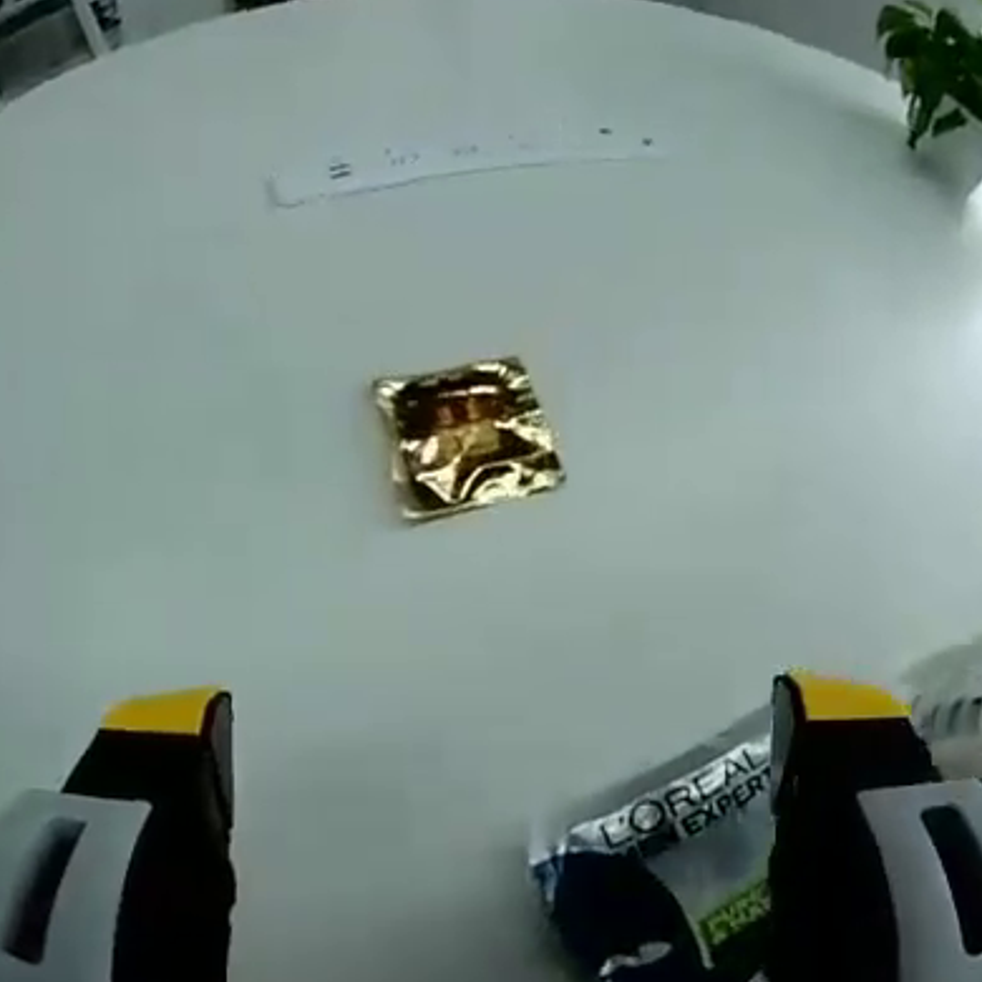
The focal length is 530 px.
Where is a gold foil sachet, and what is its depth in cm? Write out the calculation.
Pixel: (467, 439)
Opposite edges: (393, 452), (545, 416)
Apparent span = sqrt((545 - 393)**2 + (452 - 416)**2) = 156 px
True span ~ 6.2 cm
Depth = focal length * true span / apparent span = 530 * 6.2 / 156 = 21.1 cm
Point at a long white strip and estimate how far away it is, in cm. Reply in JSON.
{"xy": [464, 162], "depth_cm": 30.3}
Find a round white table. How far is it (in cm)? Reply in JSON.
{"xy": [61, 419], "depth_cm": 18.8}
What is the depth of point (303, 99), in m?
0.34
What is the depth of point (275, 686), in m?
0.15
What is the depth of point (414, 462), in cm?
19.8
